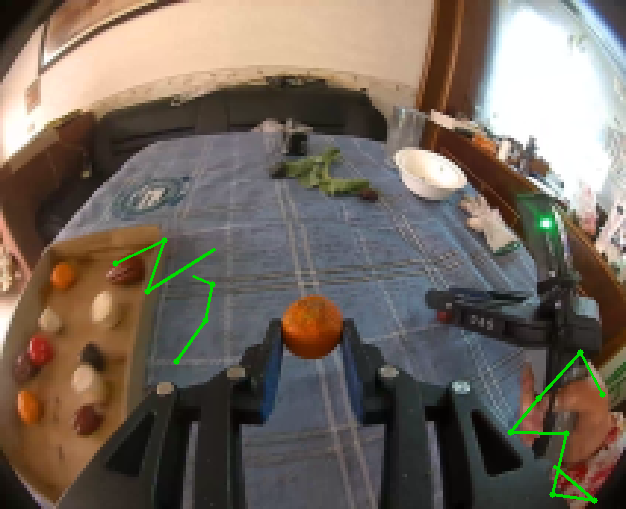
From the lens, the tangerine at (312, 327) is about one hundred six millimetres away.
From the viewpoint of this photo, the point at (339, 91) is one thousand one hundred millimetres away.
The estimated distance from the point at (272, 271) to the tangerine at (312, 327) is one hundred forty-seven millimetres.
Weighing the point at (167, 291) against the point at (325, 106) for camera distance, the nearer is the point at (167, 291).
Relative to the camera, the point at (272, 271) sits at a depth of two hundred forty-six millimetres.
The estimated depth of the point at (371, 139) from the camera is one thousand one hundred ninety-seven millimetres.
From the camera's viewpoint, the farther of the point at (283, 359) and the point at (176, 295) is the point at (176, 295).
